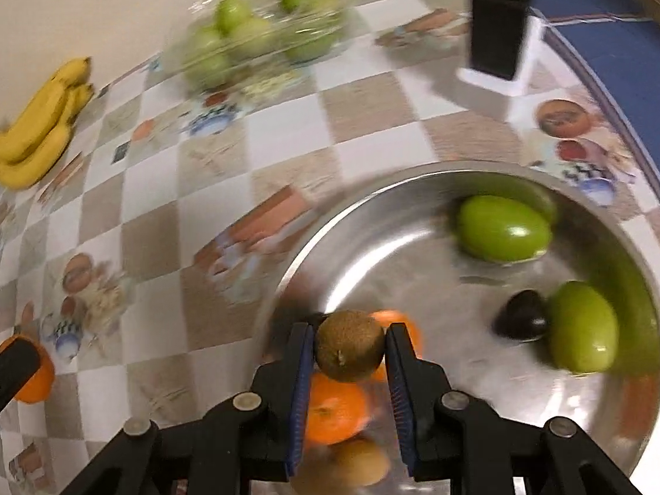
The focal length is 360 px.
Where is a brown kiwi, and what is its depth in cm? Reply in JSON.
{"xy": [350, 346], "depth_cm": 11.9}
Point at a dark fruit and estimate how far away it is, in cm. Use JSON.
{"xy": [522, 314], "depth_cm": 17.0}
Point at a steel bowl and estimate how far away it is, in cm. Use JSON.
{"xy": [347, 237], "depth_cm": 20.8}
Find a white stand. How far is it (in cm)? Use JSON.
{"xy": [491, 81], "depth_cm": 22.2}
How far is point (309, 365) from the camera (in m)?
0.105
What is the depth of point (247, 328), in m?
0.222
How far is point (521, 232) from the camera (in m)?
0.180
